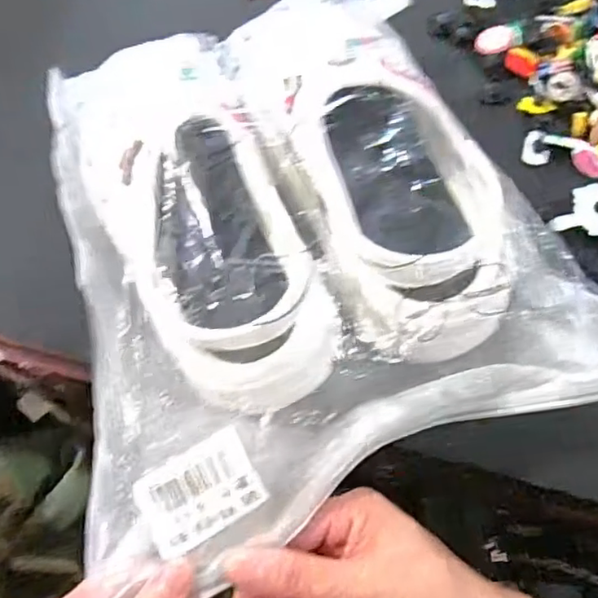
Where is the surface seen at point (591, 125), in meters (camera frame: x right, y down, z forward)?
(0.212, -0.125, 0.433)

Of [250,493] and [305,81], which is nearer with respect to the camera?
[250,493]

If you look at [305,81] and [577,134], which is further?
[577,134]

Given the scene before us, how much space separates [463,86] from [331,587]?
38.5cm

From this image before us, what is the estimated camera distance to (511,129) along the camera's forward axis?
46.1 cm

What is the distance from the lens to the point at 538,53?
47.9 cm

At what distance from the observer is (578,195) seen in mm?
424

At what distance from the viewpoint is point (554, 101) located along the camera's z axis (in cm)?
46.0

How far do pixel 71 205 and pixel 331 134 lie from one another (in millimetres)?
173

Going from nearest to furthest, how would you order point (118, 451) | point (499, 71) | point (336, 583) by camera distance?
point (336, 583) < point (118, 451) < point (499, 71)

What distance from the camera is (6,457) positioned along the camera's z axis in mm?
968

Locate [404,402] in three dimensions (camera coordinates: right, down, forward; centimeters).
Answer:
(5.6, 5.5, 32.4)

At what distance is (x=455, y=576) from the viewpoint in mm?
277

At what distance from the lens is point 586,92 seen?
0.445 meters

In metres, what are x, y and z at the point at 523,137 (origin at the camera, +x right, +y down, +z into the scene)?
(0.170, -0.122, 0.455)

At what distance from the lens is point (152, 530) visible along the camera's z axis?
0.992 ft

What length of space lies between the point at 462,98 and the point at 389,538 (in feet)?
1.138

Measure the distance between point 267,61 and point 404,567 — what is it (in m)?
0.305

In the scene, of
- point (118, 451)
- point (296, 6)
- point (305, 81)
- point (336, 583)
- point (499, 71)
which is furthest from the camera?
point (499, 71)

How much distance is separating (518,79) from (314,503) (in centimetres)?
36.2

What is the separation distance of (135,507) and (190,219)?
0.477ft

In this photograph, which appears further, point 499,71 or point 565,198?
point 499,71

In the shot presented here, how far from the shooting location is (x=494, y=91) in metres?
0.479
